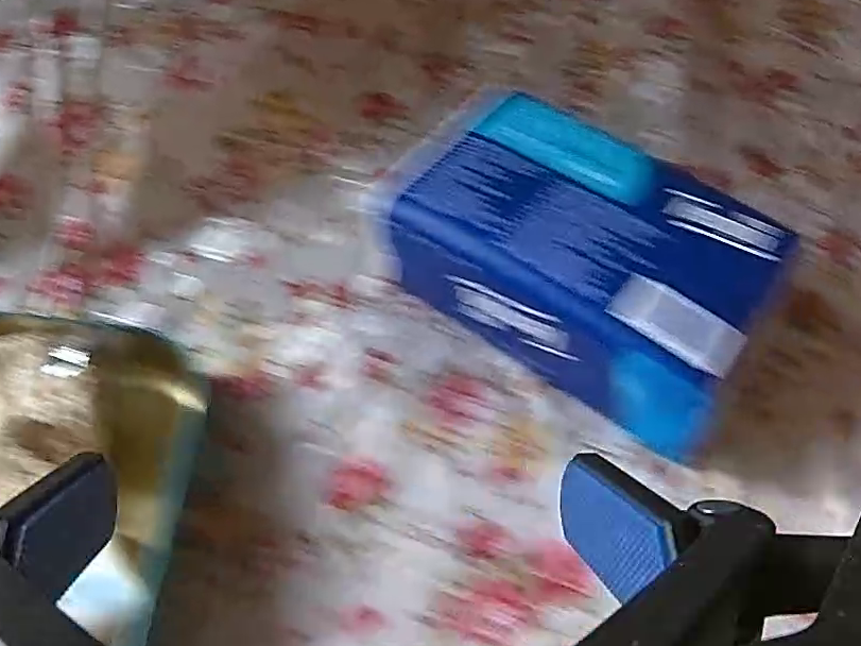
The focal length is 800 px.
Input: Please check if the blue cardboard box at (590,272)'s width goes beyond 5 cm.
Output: Yes.
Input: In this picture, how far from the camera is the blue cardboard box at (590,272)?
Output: Around 26.6 cm.
